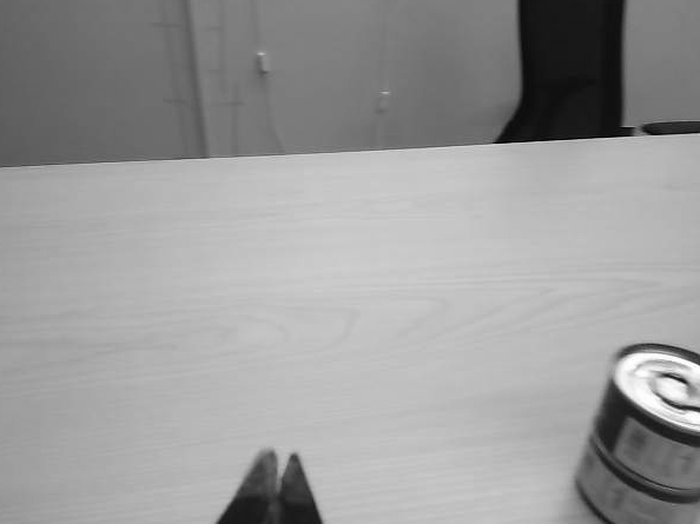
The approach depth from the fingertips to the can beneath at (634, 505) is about 0.092 meters.
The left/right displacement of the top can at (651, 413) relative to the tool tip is 0.142 meters right.
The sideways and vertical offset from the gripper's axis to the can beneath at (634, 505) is 0.142 meters right and 0.131 meters down.
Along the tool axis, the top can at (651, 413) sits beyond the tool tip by 0.103 meters.
